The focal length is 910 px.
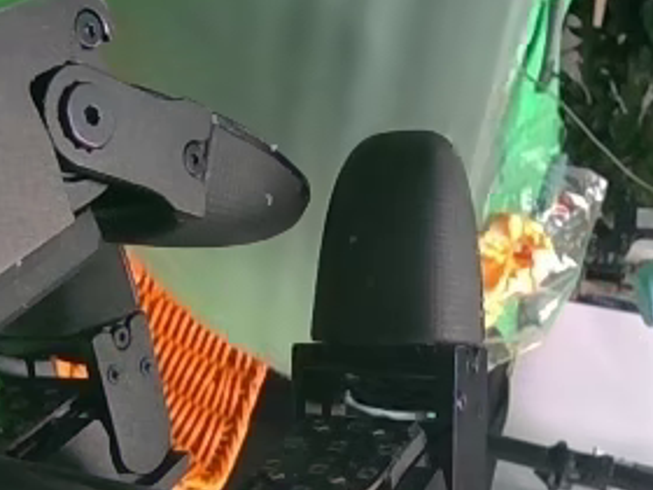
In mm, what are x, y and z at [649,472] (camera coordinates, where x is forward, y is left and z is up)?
(868, -320, -225)

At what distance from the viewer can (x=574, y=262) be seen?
107.6 centimetres

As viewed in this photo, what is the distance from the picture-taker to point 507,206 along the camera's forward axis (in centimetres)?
109.2

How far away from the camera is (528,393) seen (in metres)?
2.05

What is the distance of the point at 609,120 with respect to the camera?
4392 millimetres

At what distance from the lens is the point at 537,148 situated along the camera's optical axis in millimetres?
1146

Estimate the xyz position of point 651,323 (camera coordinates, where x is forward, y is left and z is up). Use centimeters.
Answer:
(161.8, -59.0, -14.2)

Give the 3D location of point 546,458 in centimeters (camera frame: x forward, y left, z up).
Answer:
(88.5, -22.1, -21.4)

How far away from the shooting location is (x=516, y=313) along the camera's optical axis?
3.585ft

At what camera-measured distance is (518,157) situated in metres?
1.12

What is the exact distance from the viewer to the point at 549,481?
34.83 inches

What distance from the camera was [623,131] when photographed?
14.363ft
